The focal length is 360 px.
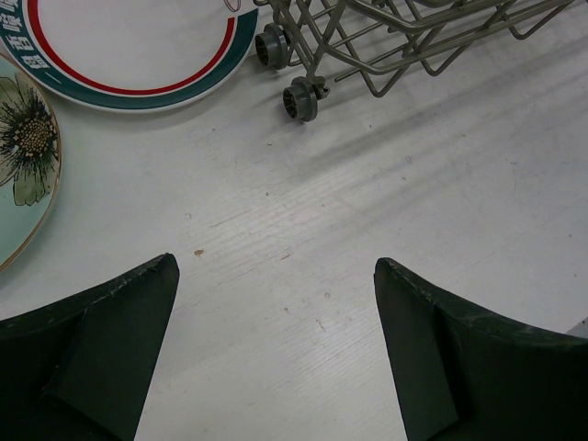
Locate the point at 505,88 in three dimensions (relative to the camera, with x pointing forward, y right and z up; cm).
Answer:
(36.6, 22.4, 13.9)

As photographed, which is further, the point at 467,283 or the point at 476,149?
the point at 476,149

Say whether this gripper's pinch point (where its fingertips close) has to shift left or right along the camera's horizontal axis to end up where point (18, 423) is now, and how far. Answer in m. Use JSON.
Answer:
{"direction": "left", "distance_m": 0.046}

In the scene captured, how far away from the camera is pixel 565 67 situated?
0.39 m

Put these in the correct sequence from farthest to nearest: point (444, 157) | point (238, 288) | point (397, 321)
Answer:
point (444, 157) > point (238, 288) > point (397, 321)

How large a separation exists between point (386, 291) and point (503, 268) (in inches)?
9.78

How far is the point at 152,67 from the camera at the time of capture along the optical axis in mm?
291

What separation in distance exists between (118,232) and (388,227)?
0.22m

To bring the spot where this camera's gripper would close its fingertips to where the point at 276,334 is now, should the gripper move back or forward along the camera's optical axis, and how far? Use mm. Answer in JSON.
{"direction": "forward", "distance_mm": 124}

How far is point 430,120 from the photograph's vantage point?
340mm

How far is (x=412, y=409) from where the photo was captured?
10.4 centimetres

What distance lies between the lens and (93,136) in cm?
27.7

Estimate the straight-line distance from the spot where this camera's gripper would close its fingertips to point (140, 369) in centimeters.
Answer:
6.2

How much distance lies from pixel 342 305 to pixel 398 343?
6.79 inches

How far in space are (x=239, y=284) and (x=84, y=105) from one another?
175 mm

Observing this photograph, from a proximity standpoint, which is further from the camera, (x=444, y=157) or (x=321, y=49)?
(x=444, y=157)

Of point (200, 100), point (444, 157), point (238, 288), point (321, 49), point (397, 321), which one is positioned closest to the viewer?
point (397, 321)

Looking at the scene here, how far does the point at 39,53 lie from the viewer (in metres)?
0.27

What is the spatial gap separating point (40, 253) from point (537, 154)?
446 mm

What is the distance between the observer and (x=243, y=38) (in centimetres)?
29.9

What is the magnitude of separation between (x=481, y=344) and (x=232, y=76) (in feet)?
0.98

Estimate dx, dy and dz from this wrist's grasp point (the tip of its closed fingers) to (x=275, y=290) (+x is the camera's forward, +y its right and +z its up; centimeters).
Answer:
(13.1, -0.4, -3.5)

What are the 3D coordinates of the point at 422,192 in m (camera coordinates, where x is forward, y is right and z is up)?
(0.323, 0.121, 0.028)

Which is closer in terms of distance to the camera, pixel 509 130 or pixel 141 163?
pixel 141 163

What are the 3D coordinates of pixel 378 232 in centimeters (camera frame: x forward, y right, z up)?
(30.6, 7.7, -0.7)

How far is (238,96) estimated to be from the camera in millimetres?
307

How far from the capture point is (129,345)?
0.354 feet
